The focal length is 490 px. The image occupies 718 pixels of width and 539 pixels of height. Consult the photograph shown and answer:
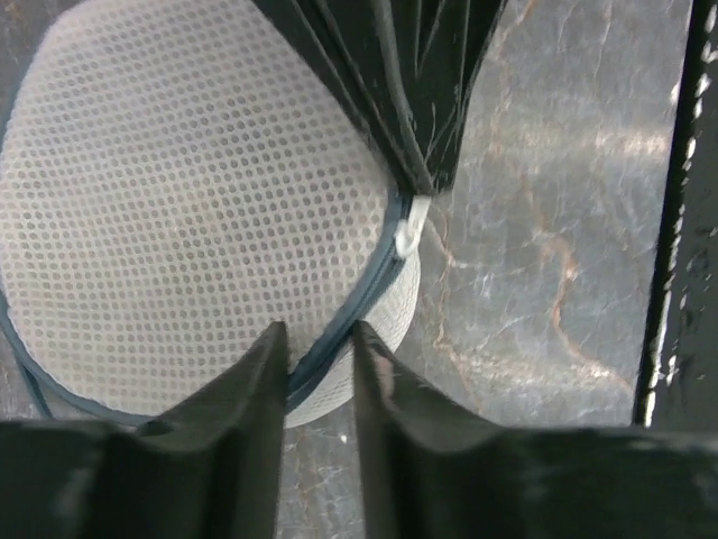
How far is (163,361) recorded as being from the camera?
0.16 metres

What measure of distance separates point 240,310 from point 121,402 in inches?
2.30

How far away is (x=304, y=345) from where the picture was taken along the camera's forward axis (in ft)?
0.48

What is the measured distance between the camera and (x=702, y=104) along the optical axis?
27.0 cm

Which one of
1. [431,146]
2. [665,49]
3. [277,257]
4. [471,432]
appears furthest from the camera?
[665,49]

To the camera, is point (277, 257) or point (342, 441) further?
point (342, 441)

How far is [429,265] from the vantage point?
0.28 metres

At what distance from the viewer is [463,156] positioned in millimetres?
278

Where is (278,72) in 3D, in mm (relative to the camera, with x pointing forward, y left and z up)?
(153, 26, 63)

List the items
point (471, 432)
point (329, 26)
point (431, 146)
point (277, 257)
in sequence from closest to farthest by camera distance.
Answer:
point (471, 432) → point (329, 26) → point (431, 146) → point (277, 257)

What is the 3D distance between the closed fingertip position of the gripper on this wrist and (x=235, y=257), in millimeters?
38

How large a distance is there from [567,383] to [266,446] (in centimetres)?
23.6

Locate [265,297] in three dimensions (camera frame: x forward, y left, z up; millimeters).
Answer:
(155, 30, -9)

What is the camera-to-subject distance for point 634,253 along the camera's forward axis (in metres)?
0.28

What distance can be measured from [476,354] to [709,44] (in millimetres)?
205

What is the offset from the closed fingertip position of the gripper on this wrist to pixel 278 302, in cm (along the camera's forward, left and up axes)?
(0.4, 1.3, 0.9)

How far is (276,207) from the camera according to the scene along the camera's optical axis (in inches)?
6.08

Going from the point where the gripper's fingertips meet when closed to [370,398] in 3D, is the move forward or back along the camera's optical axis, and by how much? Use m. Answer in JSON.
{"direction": "back", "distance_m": 0.054}

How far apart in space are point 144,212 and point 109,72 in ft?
0.17

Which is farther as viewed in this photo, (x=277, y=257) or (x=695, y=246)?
(x=695, y=246)

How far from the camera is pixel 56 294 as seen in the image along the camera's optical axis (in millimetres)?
173

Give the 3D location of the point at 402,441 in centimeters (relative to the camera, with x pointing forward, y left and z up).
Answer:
(6.2, -0.5, -2.2)

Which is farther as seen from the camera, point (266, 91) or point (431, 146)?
point (266, 91)

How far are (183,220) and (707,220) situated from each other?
0.27 metres

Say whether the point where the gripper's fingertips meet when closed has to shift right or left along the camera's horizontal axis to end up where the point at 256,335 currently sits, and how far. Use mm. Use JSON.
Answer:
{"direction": "left", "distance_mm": 21}

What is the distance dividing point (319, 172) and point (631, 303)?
21.4cm

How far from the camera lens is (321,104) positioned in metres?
0.15
